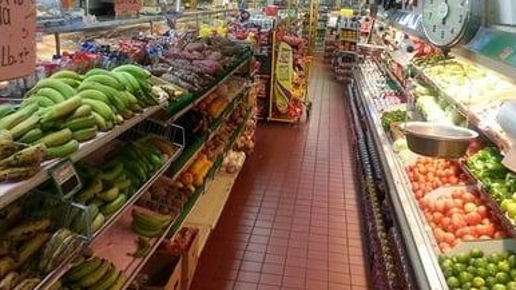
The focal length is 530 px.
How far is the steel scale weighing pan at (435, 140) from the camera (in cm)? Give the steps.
Edge pixels: (401, 127), (478, 137)
Actual span ≈ 38.7 cm
Apparent span = √((478 - 401)² + (137 - 127)²) = 78 px
Depth = focal length × actual span / apparent span = 530 × 38.7 / 78 = 263.0 cm
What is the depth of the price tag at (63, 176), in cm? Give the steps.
Edge pixels: (57, 162), (74, 194)
Actual span ≈ 14.5 cm
Apparent span = √((74 - 57)² + (194 - 162)²) = 36 px
Depth = focal length × actual span / apparent span = 530 × 14.5 / 36 = 213.5 cm
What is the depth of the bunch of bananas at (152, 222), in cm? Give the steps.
Edge pixels: (131, 215), (170, 225)
Actual span ≈ 26.1 cm
Apparent span = √((170 - 131)² + (225 - 215)²) = 40 px
Depth = focal length × actual span / apparent span = 530 × 26.1 / 40 = 345.8 cm
